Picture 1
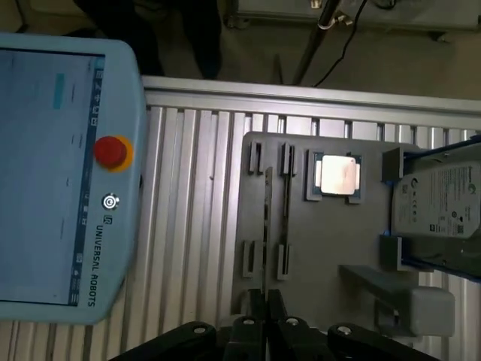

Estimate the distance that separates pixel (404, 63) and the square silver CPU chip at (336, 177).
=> It comes to 120.0 cm.
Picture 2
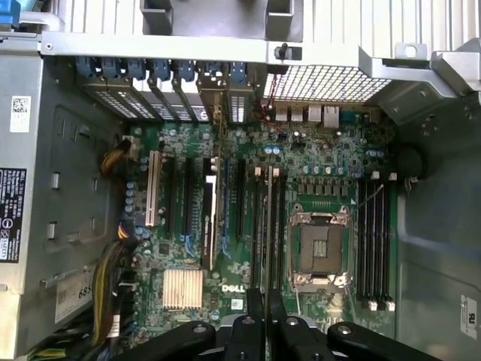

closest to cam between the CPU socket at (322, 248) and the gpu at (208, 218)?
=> the gpu
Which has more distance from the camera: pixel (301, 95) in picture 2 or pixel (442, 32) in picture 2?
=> Probably pixel (442, 32) in picture 2.
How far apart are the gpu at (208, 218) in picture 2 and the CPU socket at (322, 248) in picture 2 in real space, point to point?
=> Best guess: 14.8 cm.
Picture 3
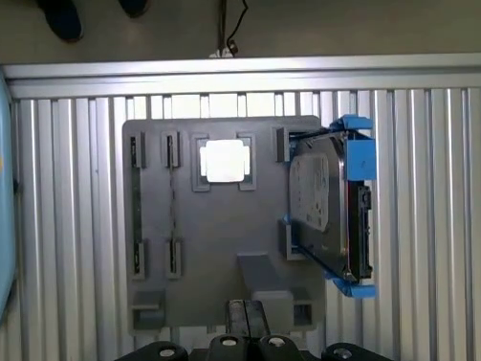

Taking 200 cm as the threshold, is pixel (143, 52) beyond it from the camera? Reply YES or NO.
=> NO
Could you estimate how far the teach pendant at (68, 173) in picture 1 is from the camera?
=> About 30.3 cm.
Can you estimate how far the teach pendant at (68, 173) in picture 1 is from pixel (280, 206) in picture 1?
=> They're about 22.8 cm apart.
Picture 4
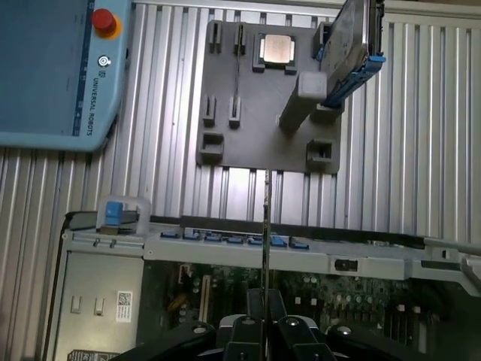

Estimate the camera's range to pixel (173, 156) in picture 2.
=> Looks like 35.2 cm.
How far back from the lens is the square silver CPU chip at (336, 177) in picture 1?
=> 32.2 cm from the camera.
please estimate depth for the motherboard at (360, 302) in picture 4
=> The motherboard at (360, 302) in picture 4 sits about 39.3 cm away.
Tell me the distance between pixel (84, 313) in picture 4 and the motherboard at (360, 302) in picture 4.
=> Estimated: 33.2 cm.
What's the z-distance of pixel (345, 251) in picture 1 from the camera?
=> I'd estimate 32.9 cm.
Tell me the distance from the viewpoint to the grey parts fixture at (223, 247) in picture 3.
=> It's about 39.6 cm away.
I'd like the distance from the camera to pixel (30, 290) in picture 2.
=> I'd estimate 20.5 cm.
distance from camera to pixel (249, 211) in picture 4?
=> Its depth is about 42.6 cm.
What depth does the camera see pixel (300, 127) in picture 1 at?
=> Approximately 34.9 cm.
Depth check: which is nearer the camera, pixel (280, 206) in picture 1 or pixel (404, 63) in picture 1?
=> pixel (280, 206) in picture 1
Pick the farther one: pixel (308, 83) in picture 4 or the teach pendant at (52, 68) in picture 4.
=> That's the teach pendant at (52, 68) in picture 4.
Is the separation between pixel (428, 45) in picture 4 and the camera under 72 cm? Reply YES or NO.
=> YES
